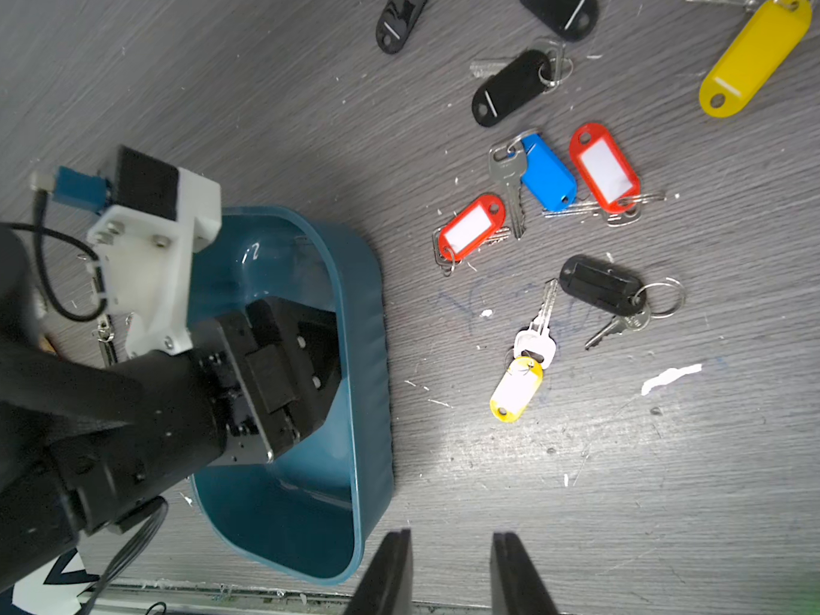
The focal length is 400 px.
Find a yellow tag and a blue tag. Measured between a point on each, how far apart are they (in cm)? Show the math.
Yellow tag: pixel (776, 27), depth ~ 17.7 cm
Blue tag: pixel (549, 179), depth ~ 22.9 cm
Gap across the image ~ 10.0 cm
Depth gap = 22.9 - 17.7 = 5.2 cm
Total distance = sqrt(gap across the image**2 + depth gap**2) = sqrt(10.0**2 + 5.2**2) = 11.3 cm
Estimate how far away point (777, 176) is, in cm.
19.3
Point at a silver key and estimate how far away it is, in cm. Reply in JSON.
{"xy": [509, 167], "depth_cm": 23.9}
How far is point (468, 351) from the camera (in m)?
0.280
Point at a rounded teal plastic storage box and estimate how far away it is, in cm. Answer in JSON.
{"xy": [297, 509], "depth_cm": 34.3}
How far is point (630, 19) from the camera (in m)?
0.204
